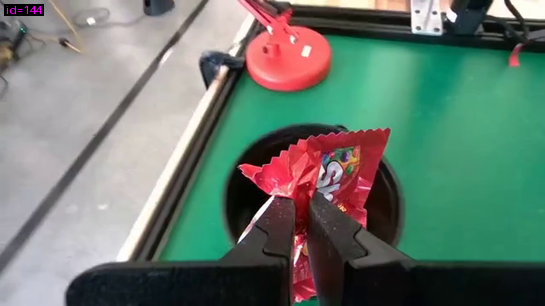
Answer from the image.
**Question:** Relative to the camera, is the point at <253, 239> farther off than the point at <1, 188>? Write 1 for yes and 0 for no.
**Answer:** 0

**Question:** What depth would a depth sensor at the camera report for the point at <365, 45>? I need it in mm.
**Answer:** 506 mm

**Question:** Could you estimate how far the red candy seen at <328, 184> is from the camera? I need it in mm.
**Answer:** 113 mm

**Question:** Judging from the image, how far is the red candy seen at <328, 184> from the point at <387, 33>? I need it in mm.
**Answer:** 491 mm

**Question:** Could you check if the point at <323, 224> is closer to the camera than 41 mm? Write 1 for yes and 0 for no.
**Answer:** 0

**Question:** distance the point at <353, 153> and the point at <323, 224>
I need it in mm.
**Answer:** 43 mm

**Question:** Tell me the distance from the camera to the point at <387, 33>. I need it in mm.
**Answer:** 502 mm

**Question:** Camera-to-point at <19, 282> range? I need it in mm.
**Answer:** 1131 mm

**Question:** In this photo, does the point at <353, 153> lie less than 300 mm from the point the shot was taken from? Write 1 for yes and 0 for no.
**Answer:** 1

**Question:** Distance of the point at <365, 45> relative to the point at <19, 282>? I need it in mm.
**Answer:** 1555 mm

